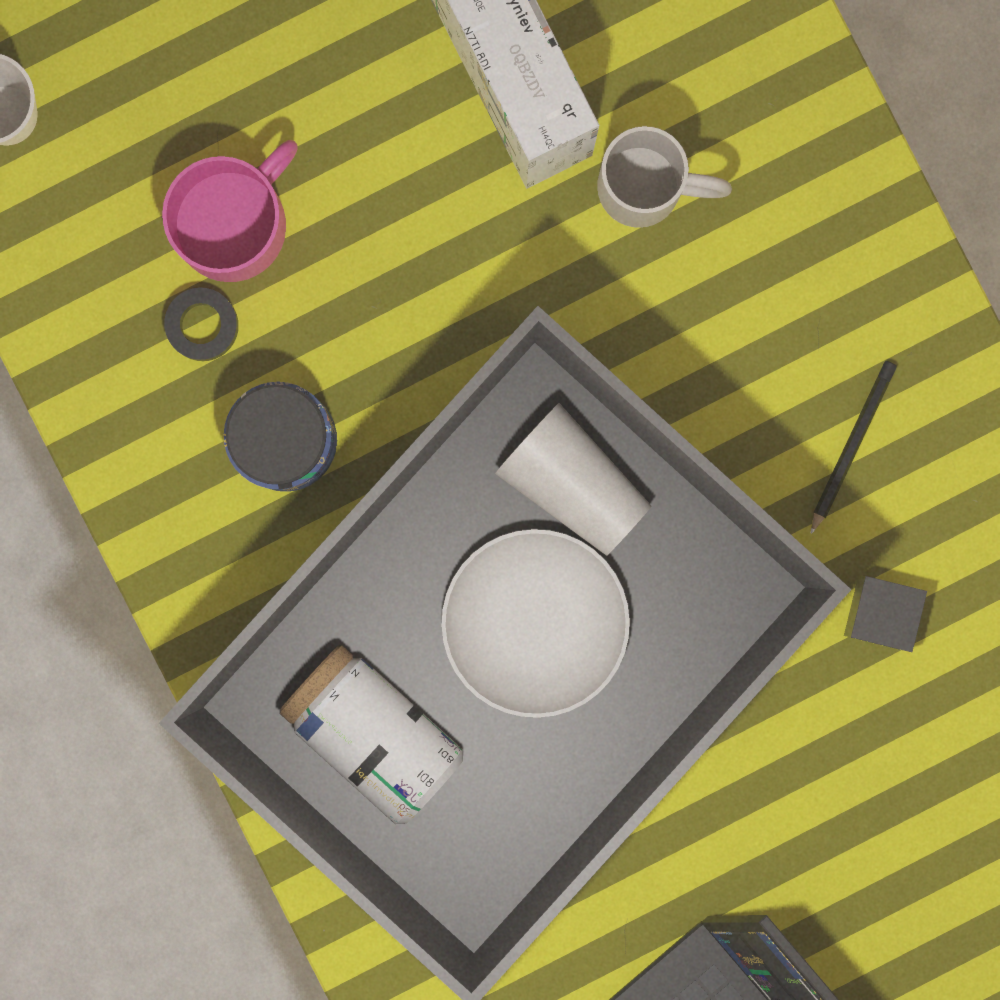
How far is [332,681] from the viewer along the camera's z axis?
2.273m

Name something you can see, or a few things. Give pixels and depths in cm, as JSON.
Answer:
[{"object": "block", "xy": [885, 613], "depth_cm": 229.9}, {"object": "mug", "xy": [228, 215], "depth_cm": 234.9}]

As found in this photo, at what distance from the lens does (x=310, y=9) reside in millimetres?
2356

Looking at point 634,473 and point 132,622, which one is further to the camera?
point 132,622

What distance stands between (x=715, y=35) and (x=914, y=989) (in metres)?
0.762

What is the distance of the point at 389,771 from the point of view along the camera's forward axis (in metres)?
2.266

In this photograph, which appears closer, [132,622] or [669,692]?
[669,692]

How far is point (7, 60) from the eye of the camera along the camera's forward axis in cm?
227.2

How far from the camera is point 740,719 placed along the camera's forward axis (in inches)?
92.34

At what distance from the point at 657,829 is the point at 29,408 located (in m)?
0.591

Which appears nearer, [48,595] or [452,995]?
[452,995]

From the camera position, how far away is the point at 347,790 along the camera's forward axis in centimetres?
234.1

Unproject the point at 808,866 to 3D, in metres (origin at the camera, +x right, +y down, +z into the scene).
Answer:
(0.241, 0.286, 2.343)

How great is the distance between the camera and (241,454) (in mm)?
2239

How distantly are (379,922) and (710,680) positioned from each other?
14.51 inches

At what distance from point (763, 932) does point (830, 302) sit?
0.513m

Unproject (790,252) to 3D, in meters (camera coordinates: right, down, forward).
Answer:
(0.228, -0.194, 2.353)

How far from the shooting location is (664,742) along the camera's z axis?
7.684 feet
